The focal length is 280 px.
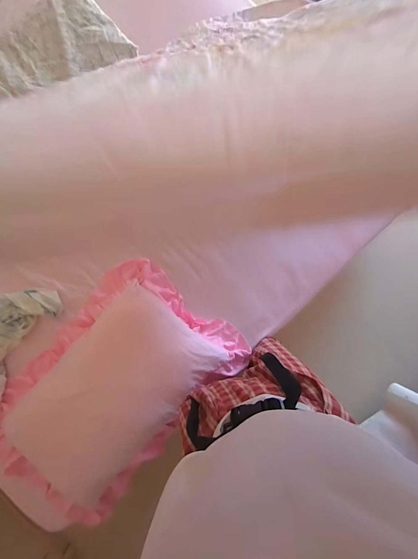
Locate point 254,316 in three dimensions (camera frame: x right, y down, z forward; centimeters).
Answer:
(15.1, 12.1, 92.1)

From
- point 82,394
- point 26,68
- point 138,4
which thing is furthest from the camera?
point 138,4

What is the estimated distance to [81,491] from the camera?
2.776 feet

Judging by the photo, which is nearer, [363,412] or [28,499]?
[28,499]

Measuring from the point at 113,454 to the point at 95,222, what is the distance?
72.4 centimetres

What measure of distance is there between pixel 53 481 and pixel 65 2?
153.0 cm

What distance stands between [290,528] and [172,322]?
2.120 feet

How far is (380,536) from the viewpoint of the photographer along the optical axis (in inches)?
7.62

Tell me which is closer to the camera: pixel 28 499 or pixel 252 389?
pixel 252 389

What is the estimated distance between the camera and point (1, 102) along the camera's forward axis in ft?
2.99

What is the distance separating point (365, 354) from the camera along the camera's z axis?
1.36 m

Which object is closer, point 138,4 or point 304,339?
point 138,4

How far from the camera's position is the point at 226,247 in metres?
0.92

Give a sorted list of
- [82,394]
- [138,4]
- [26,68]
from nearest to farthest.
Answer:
[82,394], [26,68], [138,4]

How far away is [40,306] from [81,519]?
702mm

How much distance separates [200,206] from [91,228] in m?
0.37

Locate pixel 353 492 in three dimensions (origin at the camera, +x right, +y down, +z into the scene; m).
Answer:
(0.112, 0.165, 0.213)

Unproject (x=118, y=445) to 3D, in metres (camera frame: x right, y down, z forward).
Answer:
(-0.270, 0.492, 0.809)

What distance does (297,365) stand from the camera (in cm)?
67.8

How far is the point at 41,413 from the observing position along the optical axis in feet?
2.85

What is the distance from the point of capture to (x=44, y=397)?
87.5 cm

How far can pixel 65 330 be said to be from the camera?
0.92m

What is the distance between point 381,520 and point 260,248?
75.3 cm
